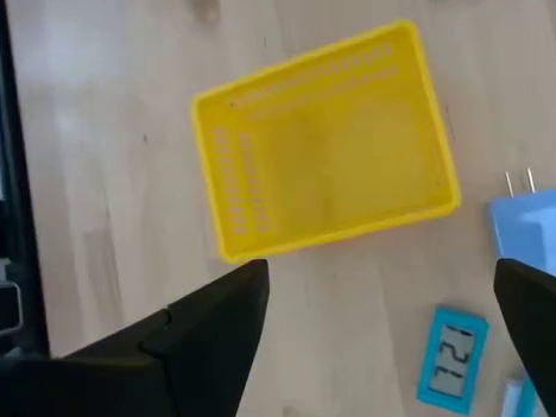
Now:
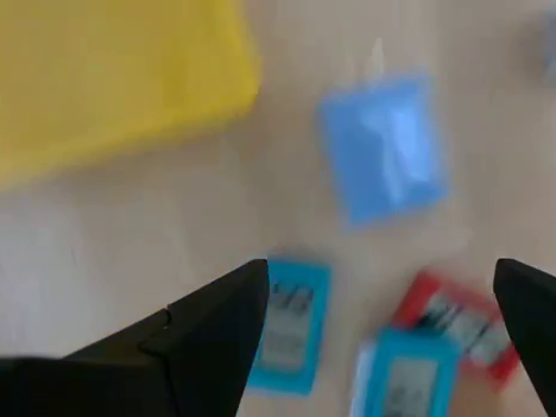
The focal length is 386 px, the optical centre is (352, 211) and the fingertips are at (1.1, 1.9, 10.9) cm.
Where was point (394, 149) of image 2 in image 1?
[546, 237]
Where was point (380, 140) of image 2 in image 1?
[536, 230]
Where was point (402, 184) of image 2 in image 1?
[552, 263]
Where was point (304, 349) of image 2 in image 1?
[464, 380]
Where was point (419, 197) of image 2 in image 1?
out of view
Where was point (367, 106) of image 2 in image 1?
[526, 206]
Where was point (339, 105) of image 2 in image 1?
[505, 205]
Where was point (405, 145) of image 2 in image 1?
[555, 235]
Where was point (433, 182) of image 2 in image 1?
out of view
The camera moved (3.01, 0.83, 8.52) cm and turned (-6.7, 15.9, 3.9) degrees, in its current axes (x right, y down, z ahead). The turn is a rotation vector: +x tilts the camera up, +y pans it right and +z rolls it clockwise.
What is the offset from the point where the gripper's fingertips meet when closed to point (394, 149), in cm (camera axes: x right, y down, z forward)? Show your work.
In image 1: (546, 237)
Lens distortion: small
Without the rotation = (546, 237) rotated by (6.7, -15.9, -3.9) degrees = (425, 183)
Disparity in y = 183 - 149 = 34 px
Pixels from centre = 183 - 211 = -28 px
Depth = (focal length * move down - pixels from centre * move ahead) / disparity = (386 * 0.83 - (-28) * 8.52) / 34 = (320.38 - (-238.56)) / 34 = 558.94 / 34 = 16.4 cm
Right of the camera = (x - centre x) * depth / focal length = (394 - 352) * 16.4 / 386 = 1.8 cm
Down from the camera = (y - centre y) * depth / focal length = (149 - 211) * 16.4 / 386 = -2.6 cm
From the fingertips = (right, down, depth) - fingertips = (1.8, -2.6, 16.4) - (1.1, 1.9, 10.9) = (0.7, -4.5, 5.5) cm
Would the fingertips close on that exact spot? no
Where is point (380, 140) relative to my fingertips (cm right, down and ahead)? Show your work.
In image 1: (536, 230)
Lens distortion: small
Without the rotation = (536, 230) rotated by (6.7, -15.9, -3.9) degrees = (417, 177)
Disparity in x = 417 - 380 = 37 px
Pixels from centre = 417 - 352 = 65 px
Depth = (focal length * move right - pixels from centre * move ahead) / disparity = (386 * 3.01 - 65 * 8.52) / 37 = (1161.86 - 553.8) / 37 = 608.06 / 37 = 16.4 cm
Right of the camera = (x - centre x) * depth / focal length = (380 - 352) * 16.4 / 386 = 1.2 cm
Down from the camera = (y - centre y) * depth / focal length = (140 - 211) * 16.4 / 386 = -3.0 cm
From the fingertips = (right, down, depth) - fingertips = (1.2, -3.0, 16.4) - (1.1, 1.9, 10.9) = (0.1, -4.9, 5.5) cm
Would the fingertips close on that exact spot? no
